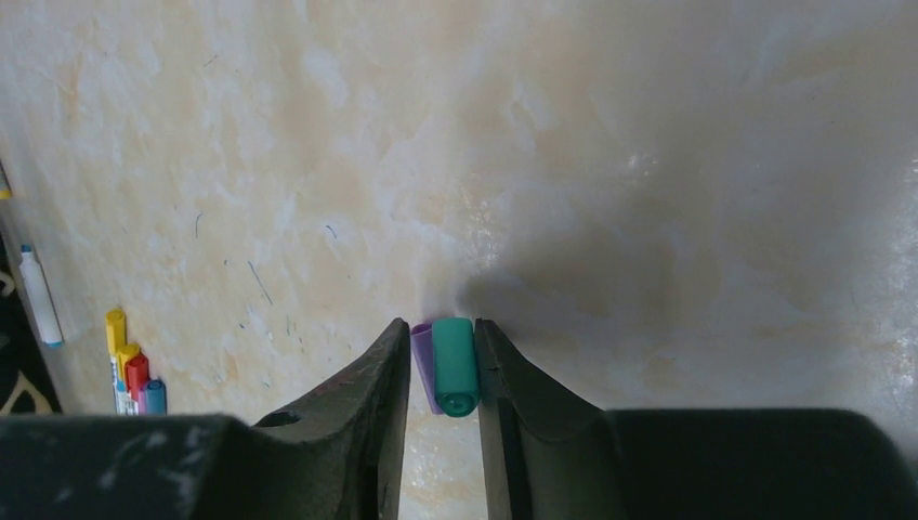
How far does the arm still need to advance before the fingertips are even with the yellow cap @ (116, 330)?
The yellow cap @ (116, 330) is 4.2 in ahead.
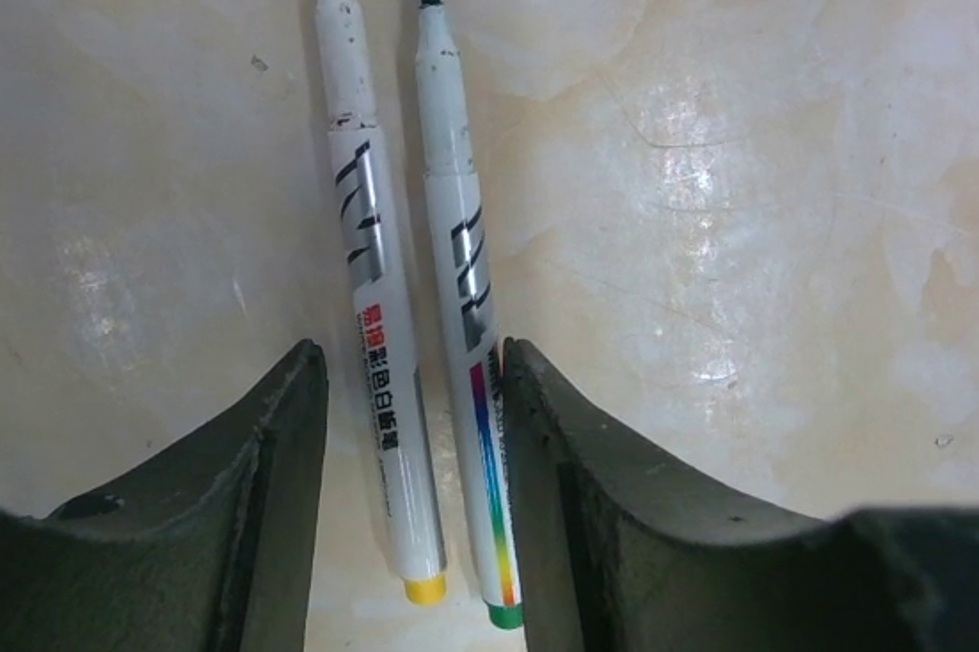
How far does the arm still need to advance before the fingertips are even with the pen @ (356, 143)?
The pen @ (356, 143) is 0.9 in ahead.
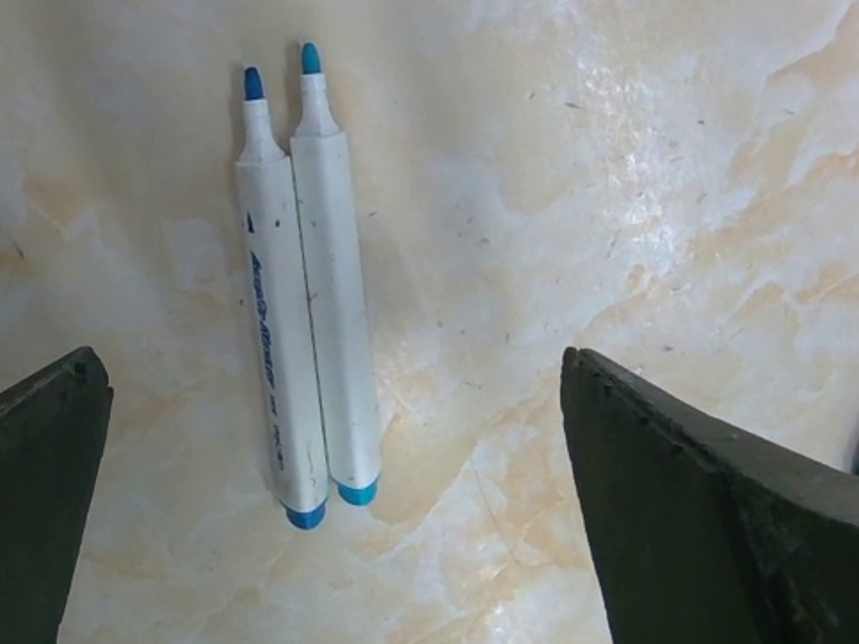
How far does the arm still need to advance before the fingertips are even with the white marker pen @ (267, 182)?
The white marker pen @ (267, 182) is 1.7 in ahead.
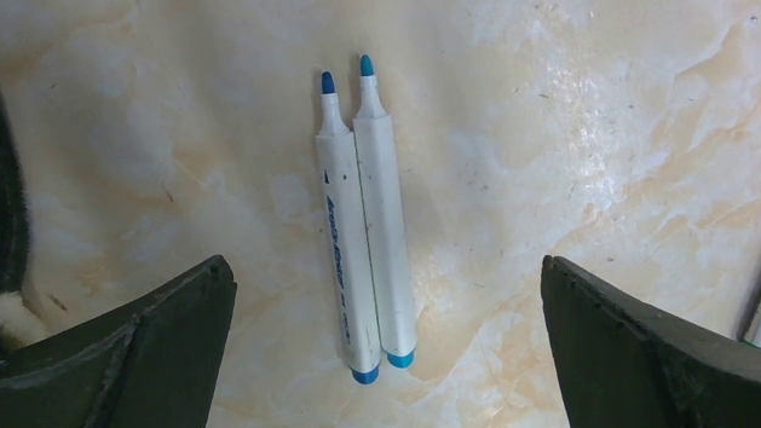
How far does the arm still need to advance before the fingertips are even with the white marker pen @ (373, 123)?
The white marker pen @ (373, 123) is 1.9 in ahead.
